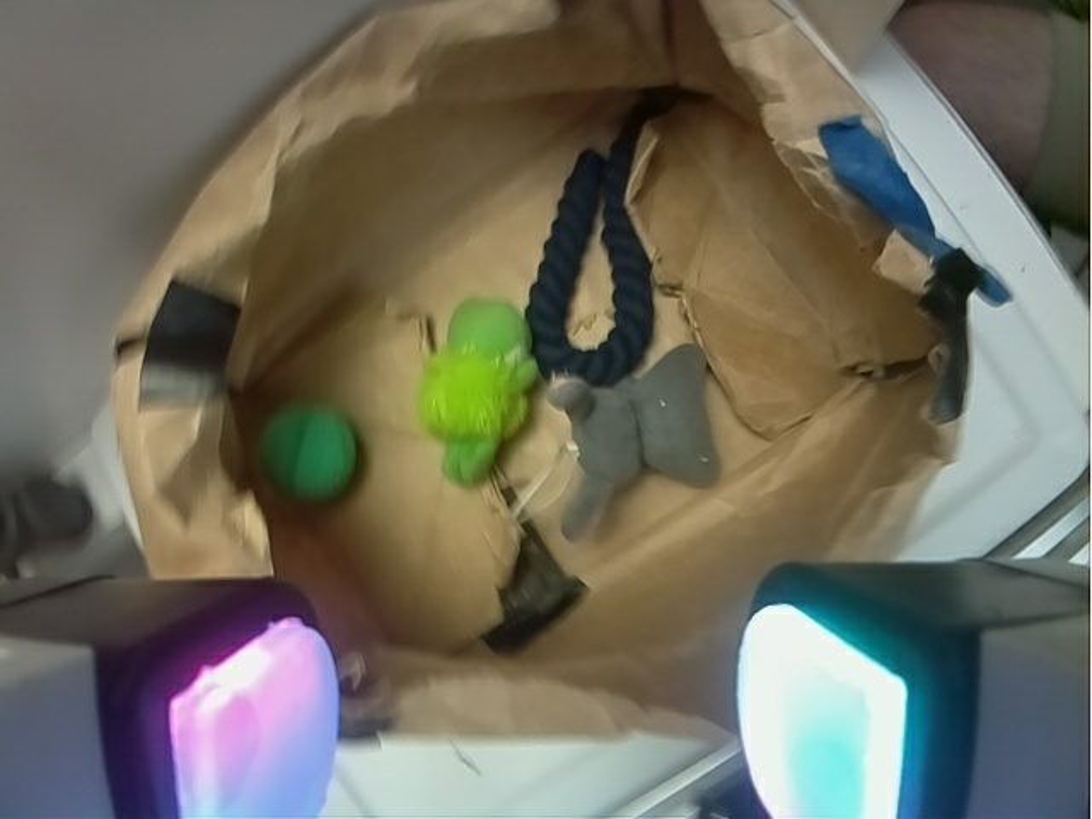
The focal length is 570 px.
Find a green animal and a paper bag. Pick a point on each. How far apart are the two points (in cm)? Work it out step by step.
Green animal: at (471, 401), depth: about 22.8 cm
Paper bag: at (393, 195), depth: about 25.5 cm
Difference in the image plane: about 10.3 cm
Depth difference = 25.5 - 22.8 = 2.7 cm
Straight-line distance = sqrt(difference in the image plane^2 + depth difference^2) = sqrt(10.3^2 + 2.7^2) = 10.6 cm
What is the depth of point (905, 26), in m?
0.351
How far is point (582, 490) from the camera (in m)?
0.219
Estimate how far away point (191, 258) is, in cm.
17.2
